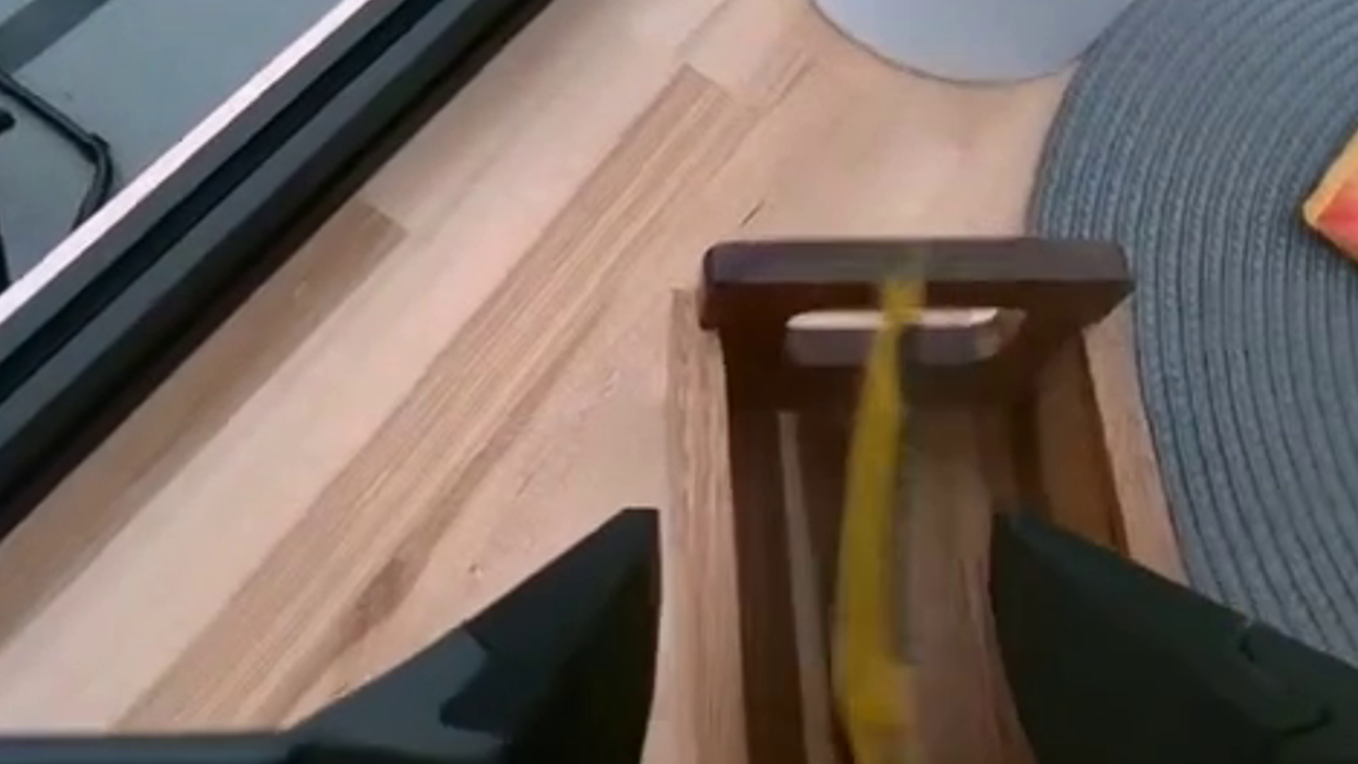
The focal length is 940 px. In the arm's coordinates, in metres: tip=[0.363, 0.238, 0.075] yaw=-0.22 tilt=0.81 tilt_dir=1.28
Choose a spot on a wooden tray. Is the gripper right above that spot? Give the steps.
Wooden tray: at (890, 299)
Spot straight below the gripper: (776, 667)
Gap right in the picture ≈ 0.015 m
Gap up in the picture ≈ 0.048 m
Picture right, in the arm's axes = (cos(yaw), sin(yaw)) = (cos(-0.22), sin(-0.22)) = (0.976, -0.218)
Picture up, in the arm's axes = (-sin(yaw), cos(yaw)) = (0.218, 0.976)
Move = gap right × picture right + gap up × picture up = 0.015 × (0.976, -0.218) + 0.048 × (0.218, 0.976) = (0.025, 0.044) m
New position = tip + move = (0.363, 0.238) + (0.025, 0.044) = (0.388, 0.282) m
Distance to move = √(0.025² + 0.044²) = 0.051 m
Lined up (within 0.02 m)? 0.051 ≥ 0.02, so no
